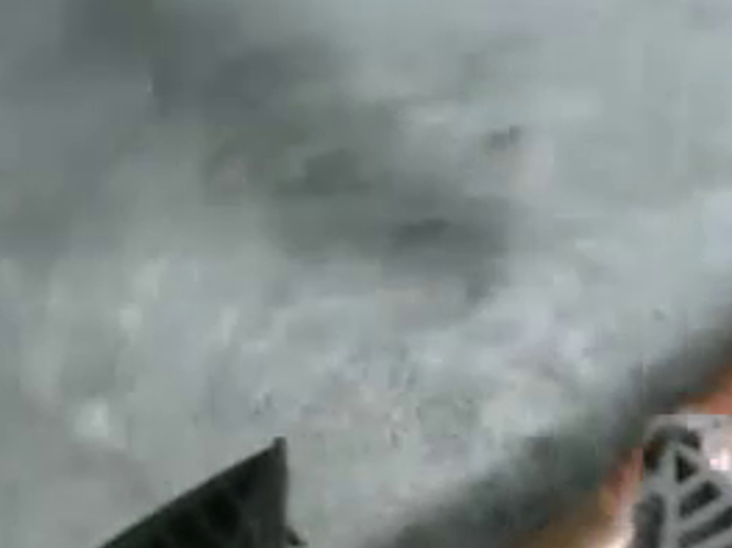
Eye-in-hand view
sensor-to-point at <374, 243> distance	146 millimetres
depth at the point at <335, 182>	144 millimetres
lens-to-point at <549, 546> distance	157 millimetres
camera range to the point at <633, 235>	143 millimetres
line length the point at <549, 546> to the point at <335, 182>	54 millimetres
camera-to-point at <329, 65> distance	139 millimetres
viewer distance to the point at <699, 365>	148 millimetres
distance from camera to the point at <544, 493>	156 millimetres
